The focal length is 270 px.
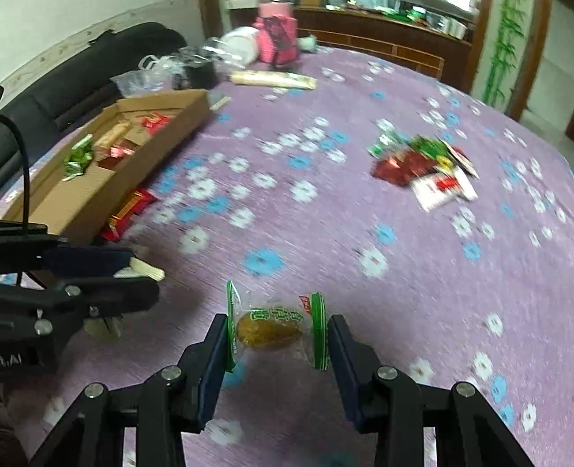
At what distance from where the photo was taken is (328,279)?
0.644ft

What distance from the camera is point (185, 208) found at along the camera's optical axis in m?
0.240

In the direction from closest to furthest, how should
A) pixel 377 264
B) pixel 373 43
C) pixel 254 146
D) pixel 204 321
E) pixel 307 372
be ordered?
pixel 307 372 → pixel 204 321 → pixel 377 264 → pixel 254 146 → pixel 373 43

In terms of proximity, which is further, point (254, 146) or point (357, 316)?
point (254, 146)

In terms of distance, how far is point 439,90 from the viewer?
41.0cm

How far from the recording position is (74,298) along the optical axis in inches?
3.14

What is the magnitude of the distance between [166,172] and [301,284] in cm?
19.9

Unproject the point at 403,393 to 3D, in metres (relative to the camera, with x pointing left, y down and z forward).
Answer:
(-0.033, 0.044, 0.061)

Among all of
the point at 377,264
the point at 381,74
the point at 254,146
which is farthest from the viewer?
the point at 381,74

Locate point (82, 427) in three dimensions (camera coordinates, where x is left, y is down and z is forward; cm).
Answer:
(5.5, 5.2, 4.3)

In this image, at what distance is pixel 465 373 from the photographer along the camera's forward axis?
14.3 centimetres

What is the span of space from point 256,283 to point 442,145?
244mm

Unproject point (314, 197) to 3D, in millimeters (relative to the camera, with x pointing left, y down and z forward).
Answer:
(-25, -33, 249)

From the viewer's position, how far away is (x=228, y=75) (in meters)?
0.456

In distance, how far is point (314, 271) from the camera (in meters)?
0.201

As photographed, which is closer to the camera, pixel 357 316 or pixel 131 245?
pixel 357 316

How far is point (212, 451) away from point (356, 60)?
2.147ft

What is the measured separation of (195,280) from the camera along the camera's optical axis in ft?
0.646

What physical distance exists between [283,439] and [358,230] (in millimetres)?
169

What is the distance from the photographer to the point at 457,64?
0.771 m

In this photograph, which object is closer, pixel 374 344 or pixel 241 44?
pixel 374 344

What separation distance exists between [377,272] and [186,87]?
0.448 metres

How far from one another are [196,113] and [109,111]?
198 mm
